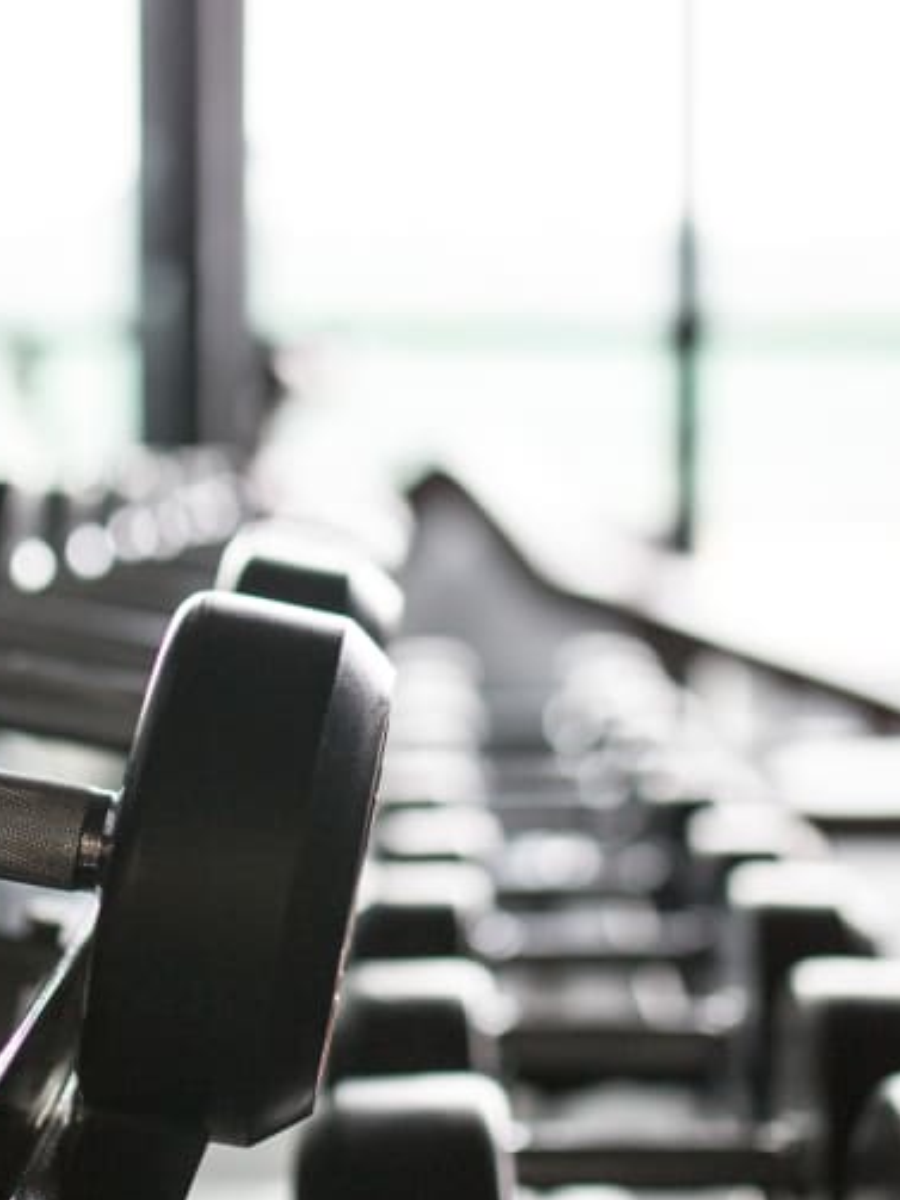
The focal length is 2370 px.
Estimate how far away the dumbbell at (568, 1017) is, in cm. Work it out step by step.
Edge pixels: (329, 1080), (876, 948)
Real size ≈ 38.0 cm
Size in the image = √((876 − 329)² + (1080 − 948)²) = 563 px
Depth = focal length × real size / size in the image = 2370 × 38.0 / 563 = 160.0 cm
